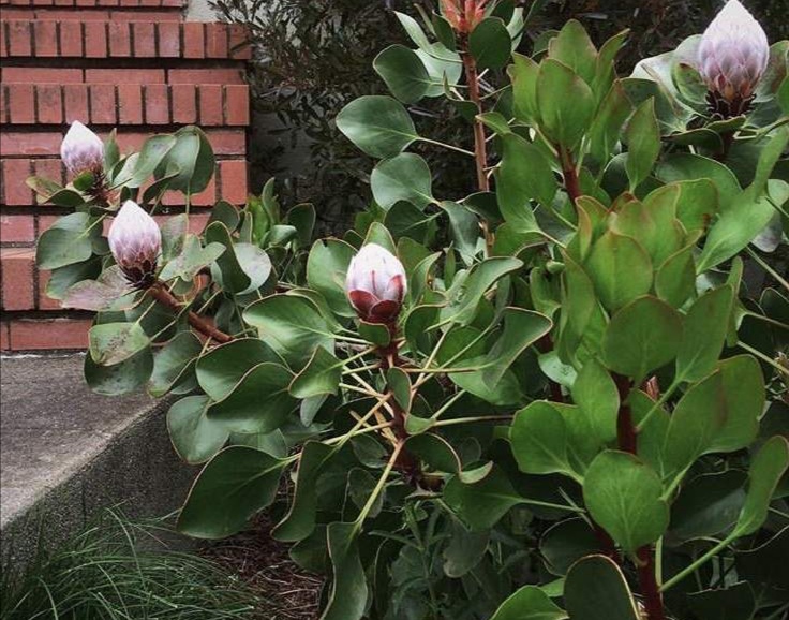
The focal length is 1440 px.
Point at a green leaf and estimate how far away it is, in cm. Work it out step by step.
Pixel: (229, 492)
Opposite edges: (182, 532), (272, 457)
Size in the image = sqrt((272 - 182)^2 + (532 - 457)^2) = 117 px
Physical size ≈ 13.6 cm
Depth = focal length * physical size / size in the image = 1440 * 13.6 / 117 = 167.4 cm
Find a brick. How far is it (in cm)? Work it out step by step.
Pixel: (49, 334)
Opposite edges: (10, 336), (87, 331)
Size in the image = sqrt((87 - 10)^2 + (336 - 331)^2) = 77 px
Physical size ≈ 18.4 cm
Depth = focal length * physical size / size in the image = 1440 * 18.4 / 77 = 344.1 cm
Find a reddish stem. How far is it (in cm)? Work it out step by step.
Pixel: (190, 316)
Opposite edges: (150, 288), (228, 341)
Size in the image = sqrt((228 - 150)^2 + (341 - 288)^2) = 94 px
Physical size ≈ 13.6 cm
Depth = focal length * physical size / size in the image = 1440 * 13.6 / 94 = 208.3 cm
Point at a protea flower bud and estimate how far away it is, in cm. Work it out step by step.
Pixel: (135, 245)
Opposite edges: (128, 201), (143, 288)
Size in the image = sqrt((143 - 128)^2 + (288 - 201)^2) = 88 px
Physical size ≈ 11.7 cm
Depth = focal length * physical size / size in the image = 1440 * 11.7 / 88 = 191.5 cm
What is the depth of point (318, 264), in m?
1.818
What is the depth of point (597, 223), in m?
1.568
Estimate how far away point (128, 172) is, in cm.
226.0
